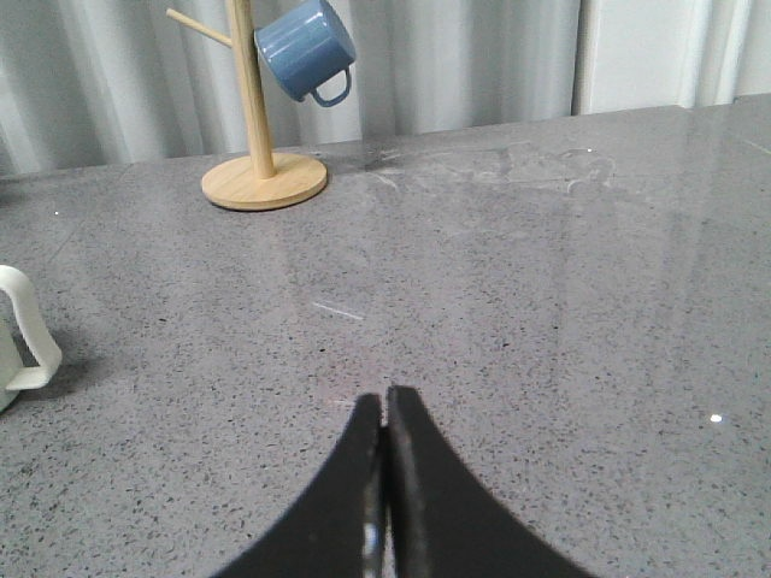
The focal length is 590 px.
The gripper needs to line up with the cup at (306, 47); what side-to-side move does that take? -> 6.5 cm left
How far does the TCP still need to travel forward to reach the level of the cup at (306, 47)? -> Roughly 43.8 cm
